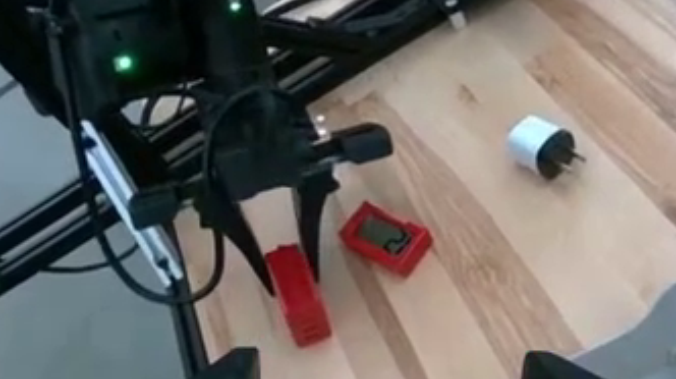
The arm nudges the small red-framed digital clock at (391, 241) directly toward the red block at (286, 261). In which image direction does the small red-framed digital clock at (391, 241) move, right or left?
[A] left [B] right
A
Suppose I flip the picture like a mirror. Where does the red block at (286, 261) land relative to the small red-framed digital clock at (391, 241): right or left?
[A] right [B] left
A
